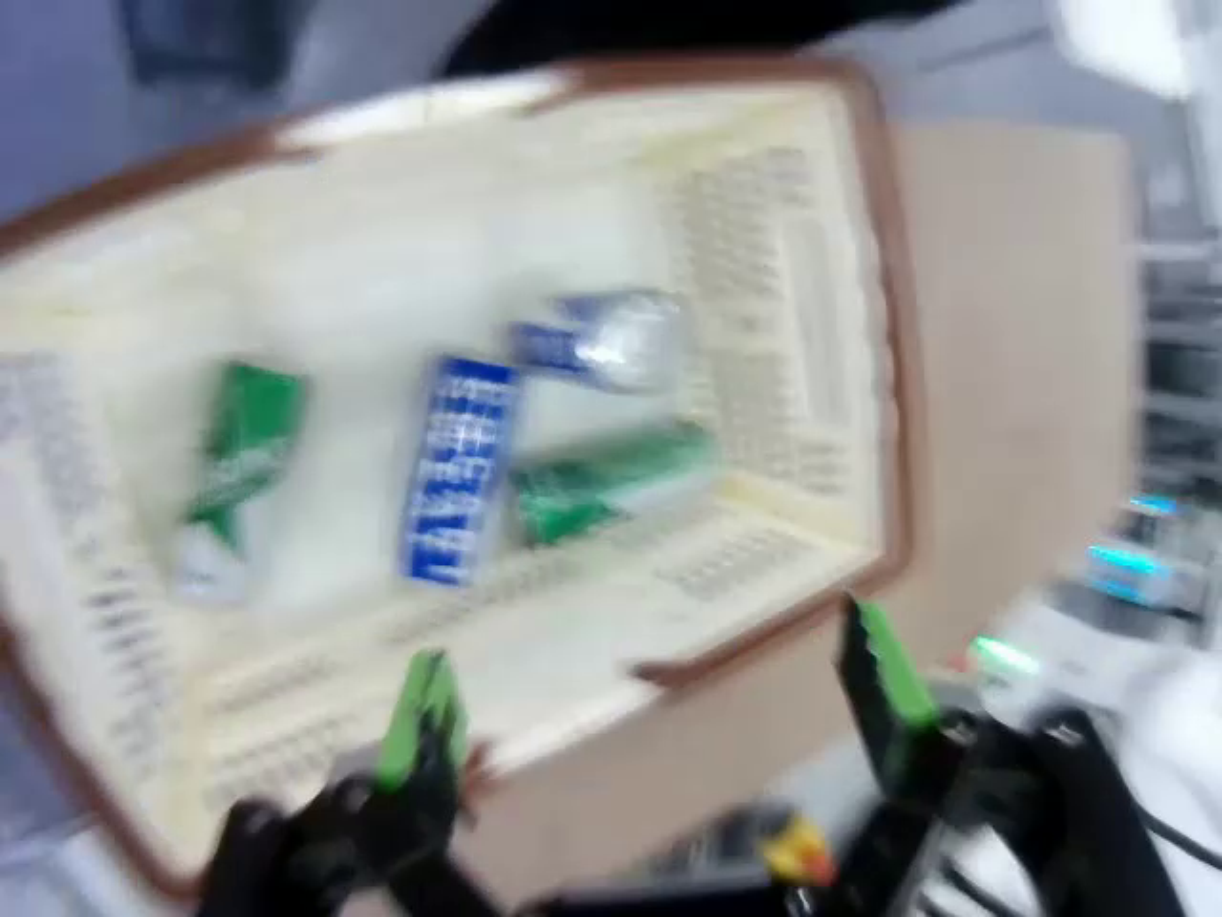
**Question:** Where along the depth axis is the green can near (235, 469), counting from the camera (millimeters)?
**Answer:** About 342 mm

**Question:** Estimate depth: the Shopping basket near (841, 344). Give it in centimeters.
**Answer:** About 31.9 cm

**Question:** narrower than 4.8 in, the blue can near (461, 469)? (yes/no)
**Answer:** Yes

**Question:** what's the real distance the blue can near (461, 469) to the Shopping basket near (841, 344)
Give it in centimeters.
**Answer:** About 21.6 cm

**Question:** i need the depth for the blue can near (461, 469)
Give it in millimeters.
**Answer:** About 387 mm

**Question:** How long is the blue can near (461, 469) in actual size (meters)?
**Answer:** About 0.133 m

